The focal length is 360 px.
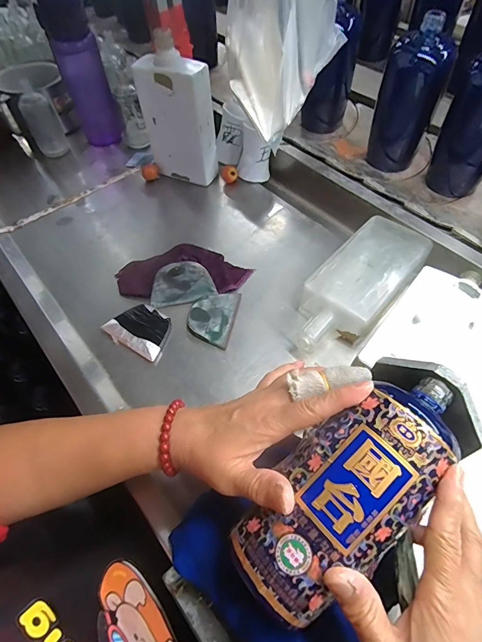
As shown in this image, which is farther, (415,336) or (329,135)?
(329,135)

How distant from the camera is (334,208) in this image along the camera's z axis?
56.8 cm

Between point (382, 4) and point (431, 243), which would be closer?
point (431, 243)

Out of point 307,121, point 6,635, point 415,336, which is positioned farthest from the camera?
point 307,121

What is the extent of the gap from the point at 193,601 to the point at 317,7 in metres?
0.574

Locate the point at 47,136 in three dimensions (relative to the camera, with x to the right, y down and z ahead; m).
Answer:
(-0.359, -0.342, 0.666)

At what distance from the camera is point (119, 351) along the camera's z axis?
44.2 centimetres

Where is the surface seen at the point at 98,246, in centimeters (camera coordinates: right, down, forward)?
(-21.6, -11.3, 54.3)

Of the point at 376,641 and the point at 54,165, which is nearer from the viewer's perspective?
the point at 376,641

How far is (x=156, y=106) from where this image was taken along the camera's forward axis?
1.760 feet

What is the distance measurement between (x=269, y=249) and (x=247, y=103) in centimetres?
19.2

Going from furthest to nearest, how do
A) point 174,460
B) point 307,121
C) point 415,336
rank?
point 307,121 → point 415,336 → point 174,460

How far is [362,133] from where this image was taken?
641 mm

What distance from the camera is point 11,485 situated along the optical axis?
28.5 centimetres

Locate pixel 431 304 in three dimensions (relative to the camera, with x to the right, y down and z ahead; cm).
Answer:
(21.4, -1.8, 40.5)

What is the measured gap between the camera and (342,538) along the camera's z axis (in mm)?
219

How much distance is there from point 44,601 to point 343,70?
2.507ft

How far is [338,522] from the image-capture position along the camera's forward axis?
0.724 feet

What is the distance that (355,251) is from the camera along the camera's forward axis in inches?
17.78

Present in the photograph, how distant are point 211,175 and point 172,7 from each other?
22.6cm

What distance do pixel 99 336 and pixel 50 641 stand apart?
307mm

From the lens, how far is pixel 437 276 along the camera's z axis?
1.413ft

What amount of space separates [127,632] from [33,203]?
0.602 meters
